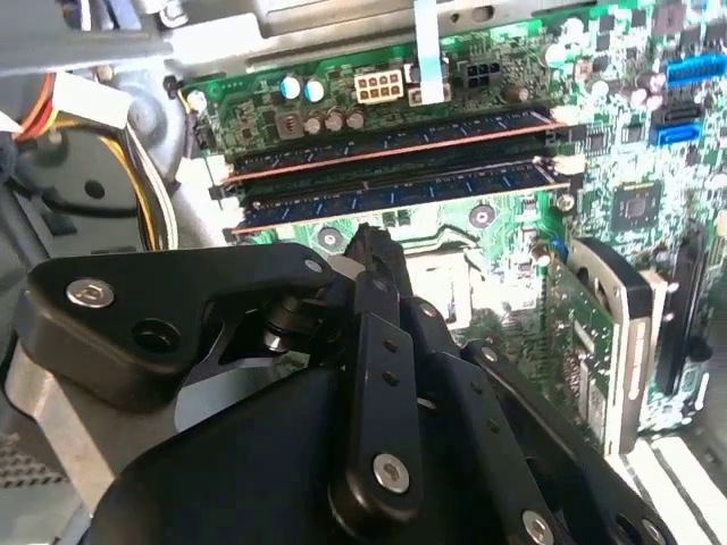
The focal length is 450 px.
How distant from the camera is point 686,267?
0.218 m

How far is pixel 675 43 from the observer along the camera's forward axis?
0.585 feet

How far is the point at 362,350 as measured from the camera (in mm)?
85

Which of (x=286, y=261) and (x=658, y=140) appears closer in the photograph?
(x=286, y=261)

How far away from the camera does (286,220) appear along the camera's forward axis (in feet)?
0.617

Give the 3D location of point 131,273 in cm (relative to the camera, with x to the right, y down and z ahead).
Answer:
(-4.0, 0.0, 7.7)

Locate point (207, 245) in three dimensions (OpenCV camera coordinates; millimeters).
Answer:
(-83, -14, 240)

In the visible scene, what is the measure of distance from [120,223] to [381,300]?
0.180m

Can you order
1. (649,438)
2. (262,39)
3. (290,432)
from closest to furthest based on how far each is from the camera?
(290,432)
(262,39)
(649,438)

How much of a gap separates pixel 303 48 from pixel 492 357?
0.153 meters

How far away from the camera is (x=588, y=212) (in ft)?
0.703

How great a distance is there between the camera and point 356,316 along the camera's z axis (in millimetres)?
100

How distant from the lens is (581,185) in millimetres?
190

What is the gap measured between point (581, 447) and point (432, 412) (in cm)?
3.3

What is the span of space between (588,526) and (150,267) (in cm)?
9.0

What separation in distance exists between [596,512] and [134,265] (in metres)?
0.092

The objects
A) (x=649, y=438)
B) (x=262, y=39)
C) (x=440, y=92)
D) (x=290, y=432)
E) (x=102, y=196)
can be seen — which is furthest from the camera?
(x=649, y=438)

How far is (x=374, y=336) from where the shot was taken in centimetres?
9.1

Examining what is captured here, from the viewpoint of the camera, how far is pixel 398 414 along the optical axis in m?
0.074

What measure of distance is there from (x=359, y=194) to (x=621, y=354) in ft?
0.398

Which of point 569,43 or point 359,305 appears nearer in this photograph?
point 359,305

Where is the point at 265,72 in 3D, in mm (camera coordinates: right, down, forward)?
(-41, -85, 189)

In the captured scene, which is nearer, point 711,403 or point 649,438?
point 711,403
